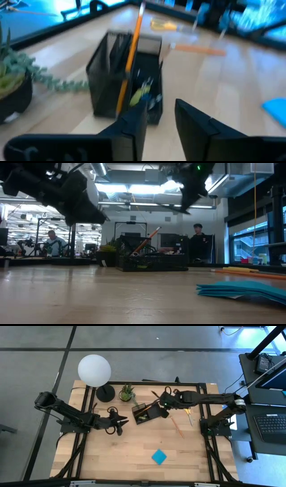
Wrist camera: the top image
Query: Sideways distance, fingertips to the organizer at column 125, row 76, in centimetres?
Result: Looks like 3 centimetres left.
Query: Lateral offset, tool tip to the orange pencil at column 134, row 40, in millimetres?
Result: Should be 26 millimetres left.
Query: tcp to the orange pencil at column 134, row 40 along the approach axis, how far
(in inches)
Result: 5 inches along the approach axis.
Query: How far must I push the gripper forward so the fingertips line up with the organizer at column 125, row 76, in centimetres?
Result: 7 centimetres.
